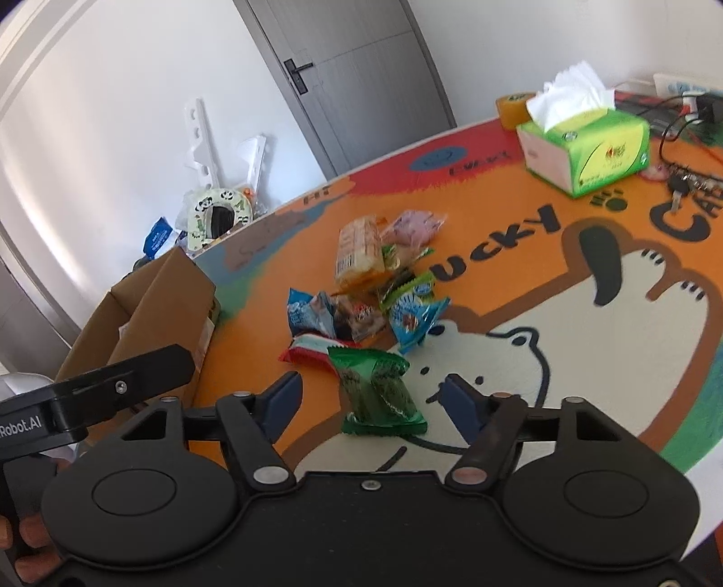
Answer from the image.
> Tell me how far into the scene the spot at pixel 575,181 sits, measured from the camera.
The distance between the lens and the spot at pixel 575,181 is 26.4cm.
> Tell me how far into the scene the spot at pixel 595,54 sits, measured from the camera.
The distance between the lens and the spot at pixel 595,54 is 53.0cm.
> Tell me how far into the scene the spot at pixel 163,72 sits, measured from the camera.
The distance between the lens and the spot at pixel 163,72 is 132.4cm.
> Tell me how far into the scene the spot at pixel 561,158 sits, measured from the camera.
The distance between the lens and the spot at pixel 561,158 is 26.2cm.
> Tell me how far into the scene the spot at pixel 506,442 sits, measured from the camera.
The distance between the lens and the spot at pixel 506,442 is 6.8cm.
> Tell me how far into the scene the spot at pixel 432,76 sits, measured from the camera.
The distance between the lens and the spot at pixel 432,76 is 164.0cm.
